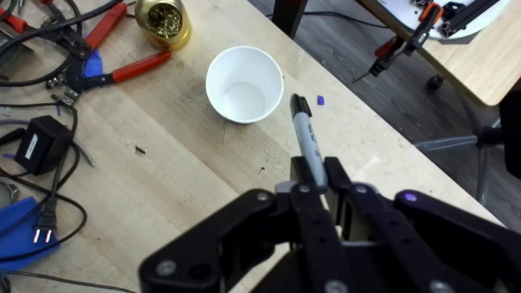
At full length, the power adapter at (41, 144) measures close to 7.6 centimetres.
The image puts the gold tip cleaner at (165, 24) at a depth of 39.5 centimetres.
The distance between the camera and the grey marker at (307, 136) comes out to 17.7 centimetres.
